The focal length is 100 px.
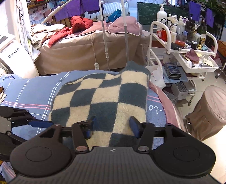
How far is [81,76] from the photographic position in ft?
1.347

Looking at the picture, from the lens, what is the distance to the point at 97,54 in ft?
3.339

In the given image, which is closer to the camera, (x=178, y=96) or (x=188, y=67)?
(x=188, y=67)

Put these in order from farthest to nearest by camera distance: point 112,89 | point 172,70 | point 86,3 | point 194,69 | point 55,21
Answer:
point 55,21 > point 86,3 > point 172,70 > point 194,69 > point 112,89

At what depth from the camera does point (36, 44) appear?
94.6 cm

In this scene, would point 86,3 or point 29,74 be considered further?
point 86,3

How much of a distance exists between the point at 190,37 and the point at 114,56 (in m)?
0.740

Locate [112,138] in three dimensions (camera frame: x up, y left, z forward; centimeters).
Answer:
(-5.6, 0.2, 11.5)

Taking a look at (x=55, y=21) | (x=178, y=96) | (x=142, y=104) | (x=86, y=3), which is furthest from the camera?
(x=55, y=21)

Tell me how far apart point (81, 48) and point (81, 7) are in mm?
1078

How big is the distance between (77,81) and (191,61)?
562mm

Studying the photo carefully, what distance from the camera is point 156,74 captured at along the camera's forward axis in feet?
1.916

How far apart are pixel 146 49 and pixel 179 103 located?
0.699 meters

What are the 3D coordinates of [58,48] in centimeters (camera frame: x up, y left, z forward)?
(47.8, 61.3, 98.7)

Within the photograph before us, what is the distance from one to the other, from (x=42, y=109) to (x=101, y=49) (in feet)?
2.673

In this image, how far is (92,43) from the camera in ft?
3.018

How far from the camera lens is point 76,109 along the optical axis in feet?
0.539

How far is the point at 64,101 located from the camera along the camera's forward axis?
193mm

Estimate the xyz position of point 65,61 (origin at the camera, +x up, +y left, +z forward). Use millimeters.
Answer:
(358, 572, 1117)

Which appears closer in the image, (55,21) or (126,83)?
(126,83)

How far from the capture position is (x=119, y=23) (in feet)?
2.769

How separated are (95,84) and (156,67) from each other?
555 millimetres

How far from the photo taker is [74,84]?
0.232 m
